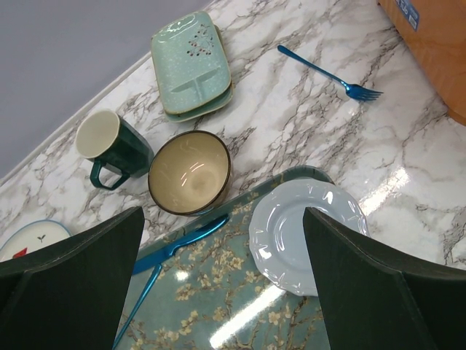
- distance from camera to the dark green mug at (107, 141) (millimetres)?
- 418 millimetres, roughly.
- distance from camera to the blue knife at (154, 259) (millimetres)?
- 435 millimetres, roughly.
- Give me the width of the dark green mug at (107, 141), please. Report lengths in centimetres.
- Approximately 8.6 centimetres.
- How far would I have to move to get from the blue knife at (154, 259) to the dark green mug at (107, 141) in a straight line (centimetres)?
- I'd say 18.9 centimetres.
